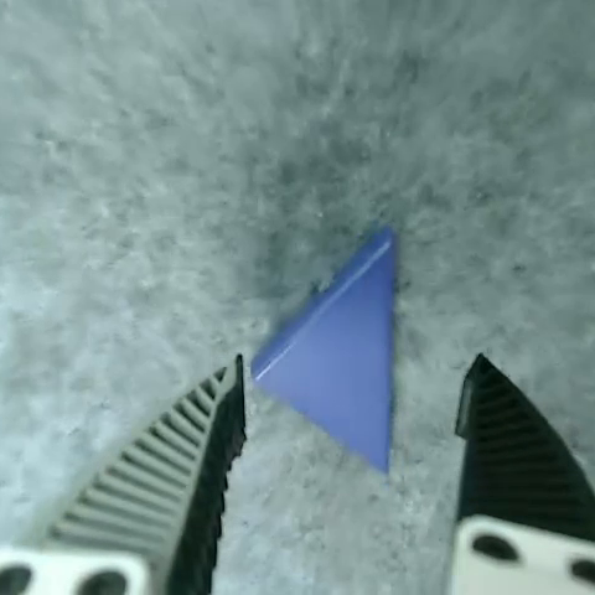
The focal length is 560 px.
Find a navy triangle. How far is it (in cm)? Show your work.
Location: (341, 353)
Edge pixels: (265, 345), (394, 349)
Apparent size = √((394 - 265)² + (349 - 345)²) = 129 px
Physical size ≈ 3.2 cm
Distance = focal length · physical size / apparent size = 560 · 3.2 / 129 = 13.9 cm
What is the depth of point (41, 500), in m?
0.159
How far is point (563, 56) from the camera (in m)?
0.117
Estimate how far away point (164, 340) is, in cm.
13.9
